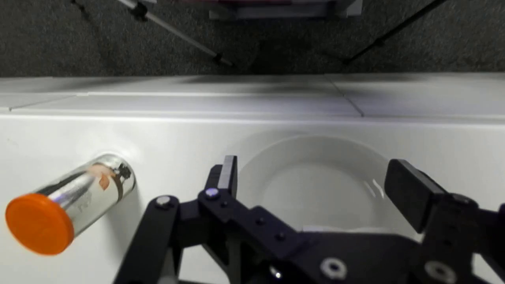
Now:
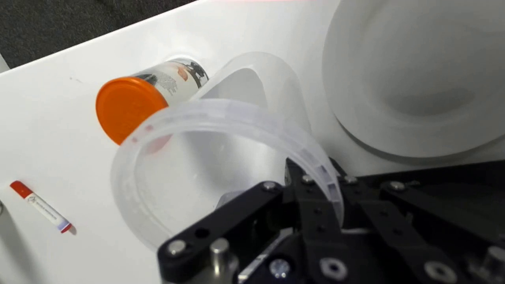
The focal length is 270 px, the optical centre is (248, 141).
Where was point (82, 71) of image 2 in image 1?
[20, 137]
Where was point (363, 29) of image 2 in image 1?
[265, 182]
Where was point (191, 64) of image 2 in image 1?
[120, 166]
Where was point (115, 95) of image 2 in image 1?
[23, 208]
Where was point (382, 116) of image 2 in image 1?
hidden
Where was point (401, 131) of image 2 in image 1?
hidden
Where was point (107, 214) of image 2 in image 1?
[13, 262]
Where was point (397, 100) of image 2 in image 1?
hidden
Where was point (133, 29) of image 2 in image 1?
[76, 120]
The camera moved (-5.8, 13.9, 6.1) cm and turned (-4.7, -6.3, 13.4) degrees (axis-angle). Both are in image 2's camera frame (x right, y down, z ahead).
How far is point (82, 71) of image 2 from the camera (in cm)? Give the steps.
Match in image 1: (20, 137)
Lens distortion: small
With the camera's turn undone = (20, 137) rotated by (4.7, 6.3, -13.4) degrees = (69, 162)
Parallax in y = 162 - 71 = 91 px
Pixels from centre = 162 - 141 = 21 px
Depth = (focal length × move down - pixels from centre × move ahead) / parallax = (270 × 13.9 - 21 × 6.1) / 91 = (3753 - 128.1) / 91 = 3624.9 / 91 = 39.8 cm
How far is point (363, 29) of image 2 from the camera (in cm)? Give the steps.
Match in image 1: (265, 182)
Lens distortion: small
With the camera's turn undone = (265, 182) rotated by (4.7, 6.3, -13.4) degrees = (301, 152)
Parallax in y = 152 - 29 = 123 px
Pixels from centre = 152 - 141 = 11 px
Depth = (focal length × move down - pixels from centre × move ahead) / parallax = (270 × 13.9 - 11 × 6.1) / 123 = (3753 - 67.1) / 123 = 3685.9 / 123 = 30.0 cm
